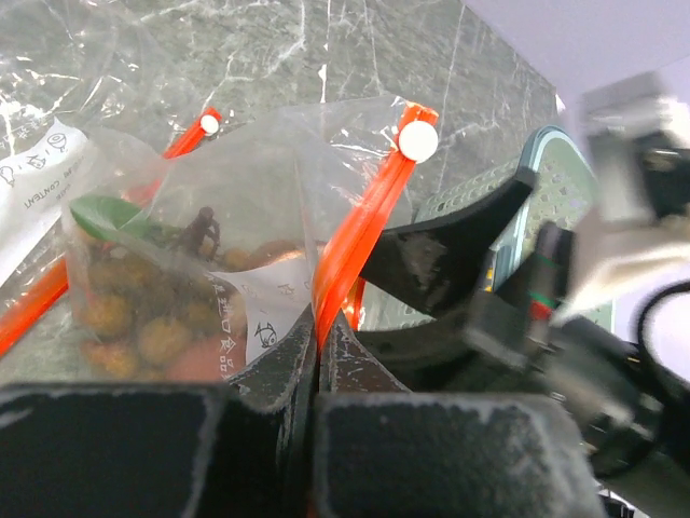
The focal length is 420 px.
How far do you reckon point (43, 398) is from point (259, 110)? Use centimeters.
~41.0 centimeters
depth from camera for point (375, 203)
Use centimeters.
~14.8 centimeters
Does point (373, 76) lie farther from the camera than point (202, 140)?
Yes
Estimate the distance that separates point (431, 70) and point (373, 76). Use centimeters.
~13.2 centimeters
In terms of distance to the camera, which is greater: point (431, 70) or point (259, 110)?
Point (431, 70)
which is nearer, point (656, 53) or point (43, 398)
Point (43, 398)
